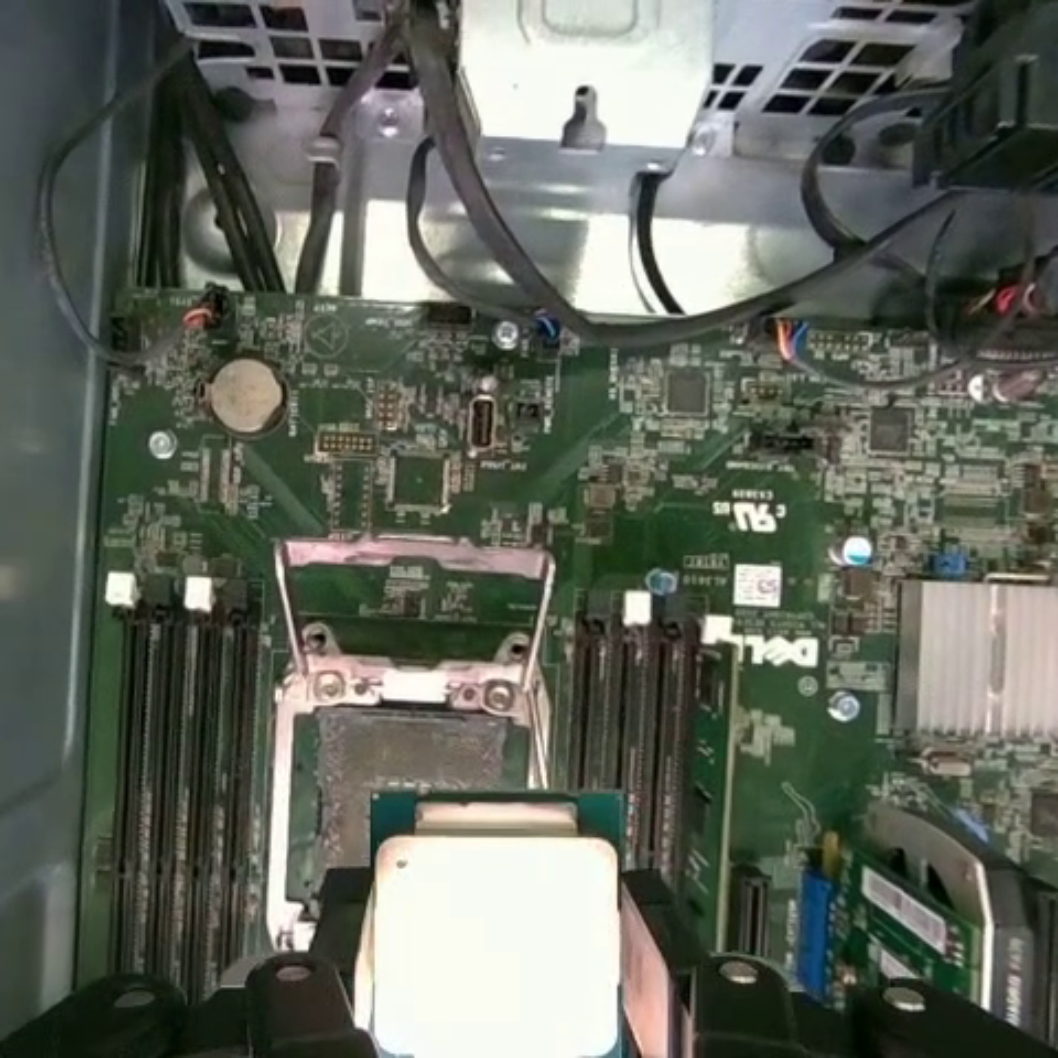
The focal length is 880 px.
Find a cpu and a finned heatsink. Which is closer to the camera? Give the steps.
Cpu: pixel (494, 937), depth: about 14.9 cm
Finned heatsink: pixel (992, 657), depth: about 23.3 cm
Comparison: 14.9 < 23.3
Closer: cpu
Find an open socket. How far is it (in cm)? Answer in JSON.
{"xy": [406, 739], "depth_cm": 24.1}
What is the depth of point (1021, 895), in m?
0.178
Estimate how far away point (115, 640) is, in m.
0.242
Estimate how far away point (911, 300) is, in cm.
25.3
